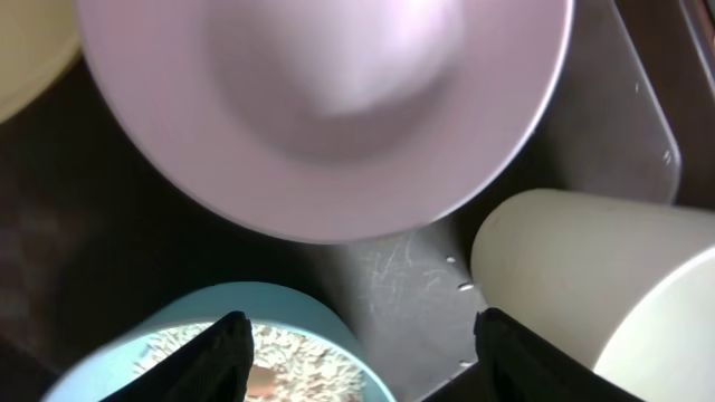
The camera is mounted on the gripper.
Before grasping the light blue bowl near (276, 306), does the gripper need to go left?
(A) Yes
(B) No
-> A
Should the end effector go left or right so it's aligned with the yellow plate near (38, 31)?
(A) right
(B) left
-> B
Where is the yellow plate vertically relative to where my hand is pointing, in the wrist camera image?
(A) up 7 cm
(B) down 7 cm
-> A
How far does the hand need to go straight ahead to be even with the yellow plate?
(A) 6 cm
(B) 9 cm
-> A
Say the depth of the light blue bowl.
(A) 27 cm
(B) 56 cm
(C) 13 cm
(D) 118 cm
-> C
